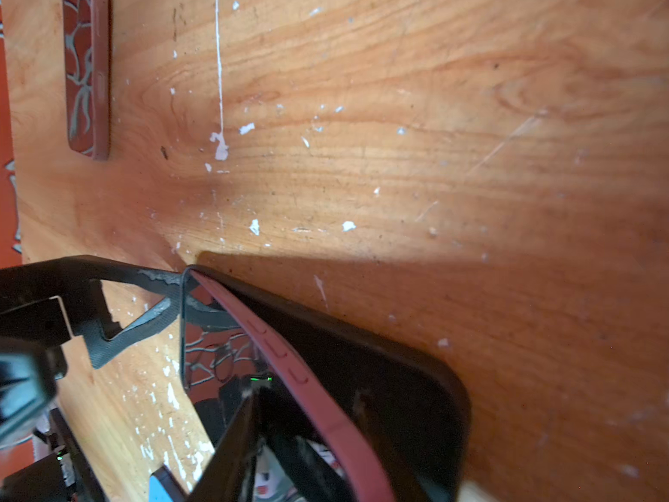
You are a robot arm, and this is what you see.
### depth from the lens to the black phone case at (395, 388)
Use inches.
It's roughly 3.7 in from the lens.

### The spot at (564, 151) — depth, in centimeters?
Around 7.5 cm.

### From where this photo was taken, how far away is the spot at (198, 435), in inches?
It's roughly 7.1 in from the lens.

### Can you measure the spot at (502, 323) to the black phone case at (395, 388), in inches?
~1.4 in

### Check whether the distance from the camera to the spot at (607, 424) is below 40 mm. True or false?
False

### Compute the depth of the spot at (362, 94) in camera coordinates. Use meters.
The depth is 0.100 m.

